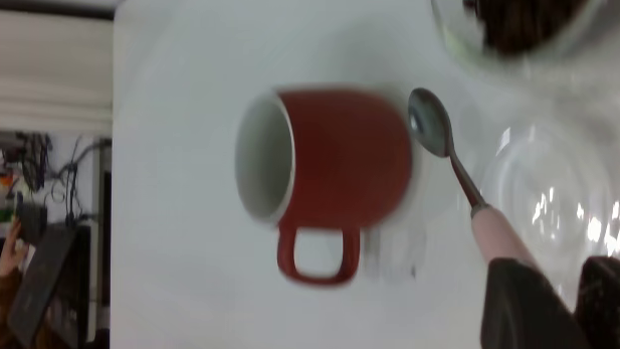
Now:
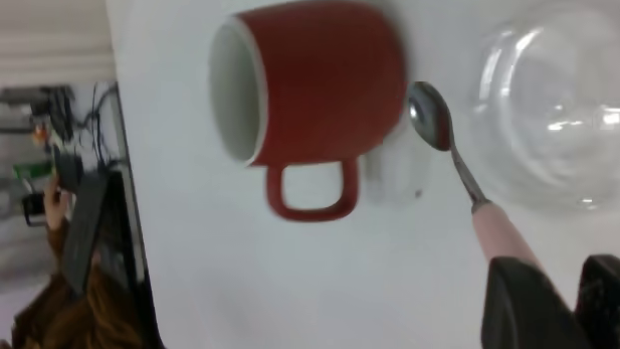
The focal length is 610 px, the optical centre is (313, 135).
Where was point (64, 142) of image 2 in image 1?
[32, 191]
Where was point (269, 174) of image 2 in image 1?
[282, 236]
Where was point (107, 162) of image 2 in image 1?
[76, 216]
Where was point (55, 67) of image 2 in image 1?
[54, 116]
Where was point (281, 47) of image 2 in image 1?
[312, 125]
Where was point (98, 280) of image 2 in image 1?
[43, 336]
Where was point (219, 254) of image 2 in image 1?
[196, 316]
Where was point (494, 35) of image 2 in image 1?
[495, 138]
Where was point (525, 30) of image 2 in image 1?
[522, 137]
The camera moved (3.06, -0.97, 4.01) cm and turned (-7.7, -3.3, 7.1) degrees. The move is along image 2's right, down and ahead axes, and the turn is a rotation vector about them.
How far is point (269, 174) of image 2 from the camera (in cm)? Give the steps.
Same point in image 1: (282, 236)
Lens distortion: small
Corrected for the turn = (282, 236) rotated by (7.7, 3.3, -7.1) degrees = (325, 154)
Shift in x = 325 − 269 = 56 px
Pixels from centre = 325 − 313 = 12 px
Depth = (focal length × move right − pixels from centre × move ahead) ÷ shift = (610 × 3.06 − 12 × 4.01) ÷ 56 = (1866.6 − 48.12) ÷ 56 = 1818.48 ÷ 56 = 32.5 cm
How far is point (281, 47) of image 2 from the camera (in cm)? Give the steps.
Same point in image 1: (312, 125)
Lens distortion: small
Corrected for the turn = (312, 125) rotated by (7.7, 3.3, -7.1) degrees = (341, 40)
Shift in x = 341 − 281 = 60 px
Pixels from centre = 341 − 313 = 28 px
Depth = (focal length × move right − pixels from centre × move ahead) ÷ shift = (610 × 3.06 − 28 × 4.01) ÷ 60 = (1866.6 − 112.28) ÷ 60 = 1754.32 ÷ 60 = 29.2 cm
